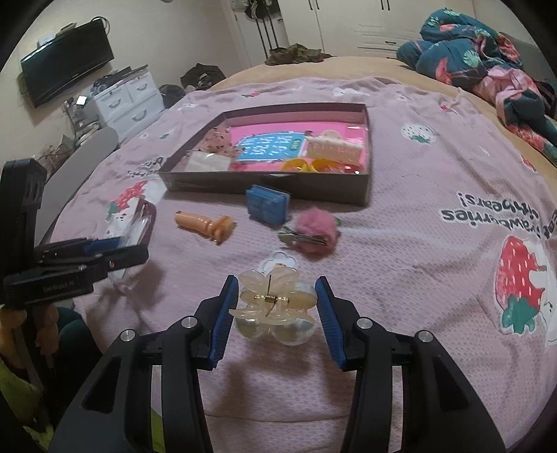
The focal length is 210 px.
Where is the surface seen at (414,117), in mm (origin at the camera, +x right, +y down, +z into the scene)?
(261, -210, 302)

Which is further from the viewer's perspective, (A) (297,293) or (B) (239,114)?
(B) (239,114)

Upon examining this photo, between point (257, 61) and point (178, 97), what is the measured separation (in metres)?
1.950

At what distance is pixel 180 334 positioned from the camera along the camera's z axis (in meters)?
0.065

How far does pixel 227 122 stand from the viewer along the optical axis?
0.428 metres

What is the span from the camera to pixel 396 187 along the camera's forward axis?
214mm

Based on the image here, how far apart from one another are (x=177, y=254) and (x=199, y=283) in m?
0.053

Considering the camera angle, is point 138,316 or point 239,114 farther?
point 239,114

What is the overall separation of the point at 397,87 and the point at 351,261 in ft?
1.860

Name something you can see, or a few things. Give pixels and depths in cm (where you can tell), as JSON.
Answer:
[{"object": "wall TV", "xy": [66, 59]}, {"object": "pink printed blanket", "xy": [435, 279], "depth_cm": 13.6}]

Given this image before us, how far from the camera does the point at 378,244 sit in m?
0.175

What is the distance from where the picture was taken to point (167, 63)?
1.522m

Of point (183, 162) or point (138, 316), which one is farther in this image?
point (183, 162)

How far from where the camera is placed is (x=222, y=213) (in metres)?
0.252

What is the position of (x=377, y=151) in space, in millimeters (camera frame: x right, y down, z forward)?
(142, -109, 262)

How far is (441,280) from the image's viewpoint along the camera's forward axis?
13.3cm

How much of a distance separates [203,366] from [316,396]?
3.35 inches

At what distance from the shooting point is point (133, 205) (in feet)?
1.034
